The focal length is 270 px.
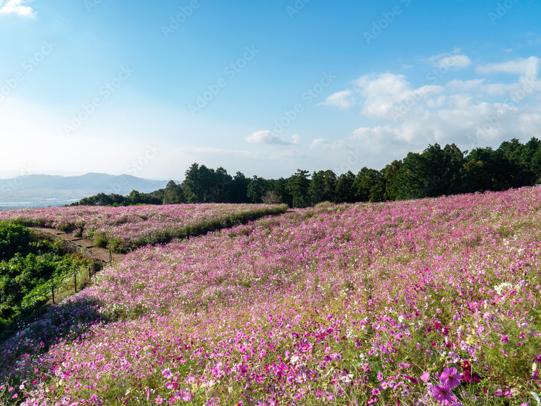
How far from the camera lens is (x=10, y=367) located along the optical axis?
212 inches

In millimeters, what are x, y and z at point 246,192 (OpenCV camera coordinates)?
(-7104, -3060, 76257)

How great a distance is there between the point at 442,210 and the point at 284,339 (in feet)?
42.6

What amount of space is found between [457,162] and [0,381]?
62.5 metres

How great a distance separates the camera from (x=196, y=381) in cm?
342

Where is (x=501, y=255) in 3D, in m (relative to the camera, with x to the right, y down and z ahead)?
(4.82, 1.11, 5.79)

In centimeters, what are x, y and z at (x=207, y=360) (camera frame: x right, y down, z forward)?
(-100, 248, 415)

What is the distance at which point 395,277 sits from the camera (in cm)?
680

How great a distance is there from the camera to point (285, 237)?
50.6 feet

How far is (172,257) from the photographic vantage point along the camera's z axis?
13.2m

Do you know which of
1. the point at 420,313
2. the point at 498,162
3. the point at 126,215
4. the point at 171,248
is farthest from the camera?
the point at 498,162

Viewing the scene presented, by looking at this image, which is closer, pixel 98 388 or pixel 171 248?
pixel 98 388

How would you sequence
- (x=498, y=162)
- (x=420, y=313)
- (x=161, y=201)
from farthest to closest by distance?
(x=161, y=201) > (x=498, y=162) > (x=420, y=313)

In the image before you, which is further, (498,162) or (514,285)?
(498,162)

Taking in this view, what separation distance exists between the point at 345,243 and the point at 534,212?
7010 mm

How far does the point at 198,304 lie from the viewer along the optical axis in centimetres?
829

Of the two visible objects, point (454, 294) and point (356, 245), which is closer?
point (454, 294)

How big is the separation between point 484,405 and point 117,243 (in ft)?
56.7

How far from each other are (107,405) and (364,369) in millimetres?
3498

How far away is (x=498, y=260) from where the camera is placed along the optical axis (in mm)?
5559

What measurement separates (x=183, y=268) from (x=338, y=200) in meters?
52.5

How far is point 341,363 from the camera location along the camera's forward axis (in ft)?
10.8

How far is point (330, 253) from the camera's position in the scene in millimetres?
11517
